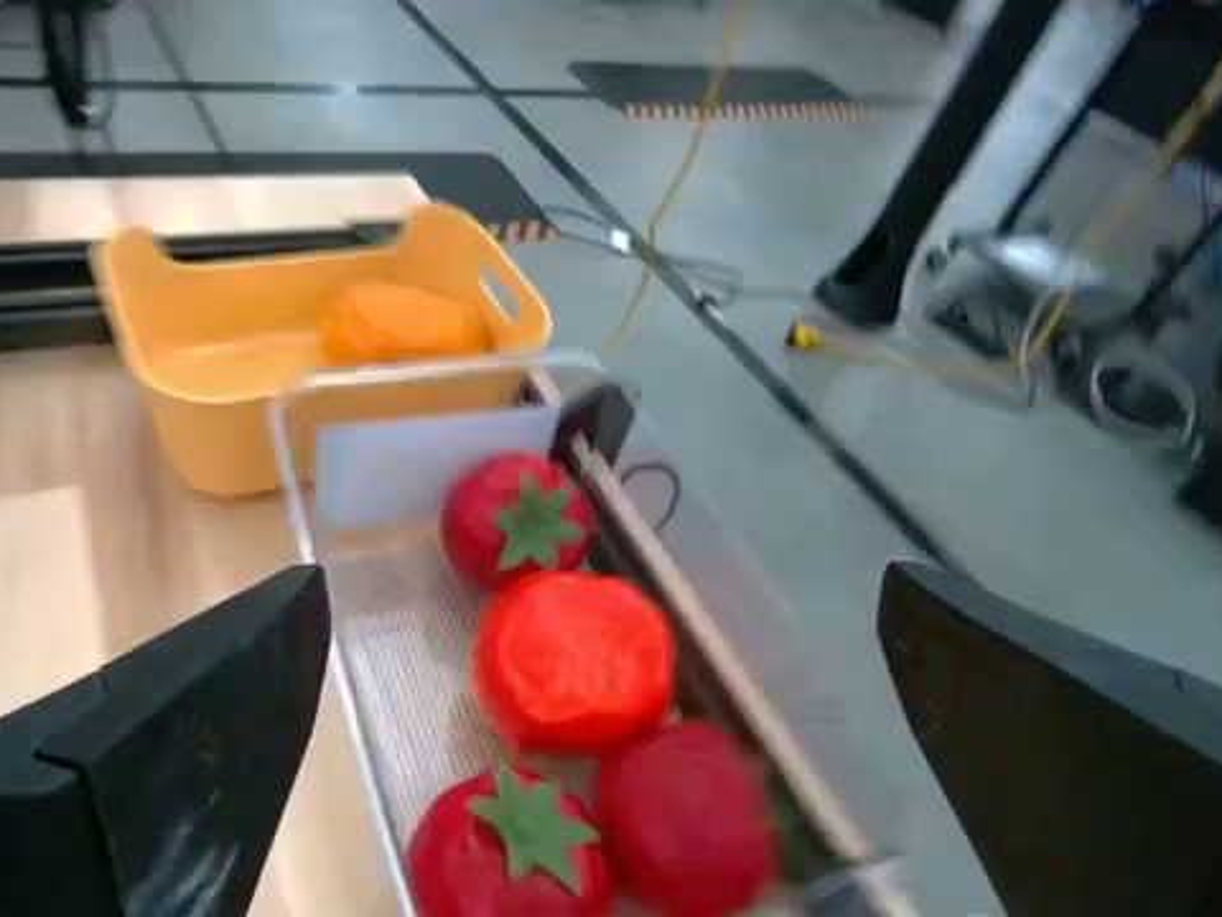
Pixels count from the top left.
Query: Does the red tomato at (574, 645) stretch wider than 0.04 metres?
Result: Yes
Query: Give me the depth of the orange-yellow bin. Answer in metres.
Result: 0.470 metres
